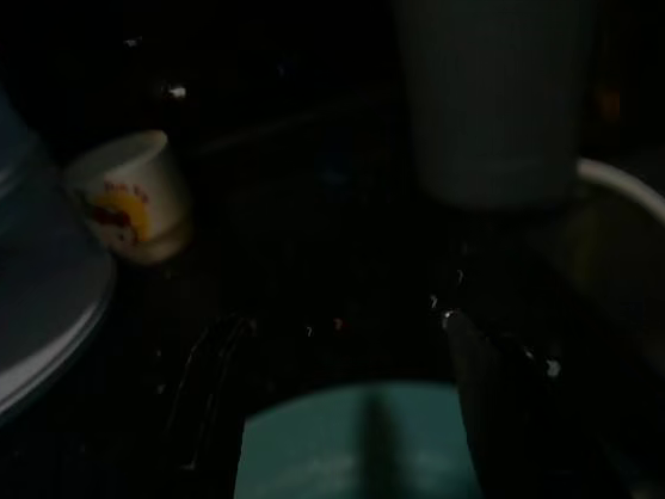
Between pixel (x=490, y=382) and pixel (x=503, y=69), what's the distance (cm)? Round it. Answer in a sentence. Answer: The segment joining pixel (x=490, y=382) and pixel (x=503, y=69) has a length of 24 centimeters.
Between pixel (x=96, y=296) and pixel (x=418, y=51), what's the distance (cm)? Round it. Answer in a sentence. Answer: The segment joining pixel (x=96, y=296) and pixel (x=418, y=51) has a length of 26 centimeters.
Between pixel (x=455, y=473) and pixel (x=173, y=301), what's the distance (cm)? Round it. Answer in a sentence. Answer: The segment joining pixel (x=455, y=473) and pixel (x=173, y=301) has a length of 22 centimeters.
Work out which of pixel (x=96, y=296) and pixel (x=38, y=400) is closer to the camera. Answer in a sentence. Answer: Between pixel (x=96, y=296) and pixel (x=38, y=400), the lens is nearest to pixel (x=38, y=400).
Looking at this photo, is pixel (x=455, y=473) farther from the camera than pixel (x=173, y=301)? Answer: Nope
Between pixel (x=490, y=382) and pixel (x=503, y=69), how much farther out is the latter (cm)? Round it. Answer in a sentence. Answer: Relative to the camera, pixel (x=503, y=69) is deeper than pixel (x=490, y=382) by 19 centimeters.
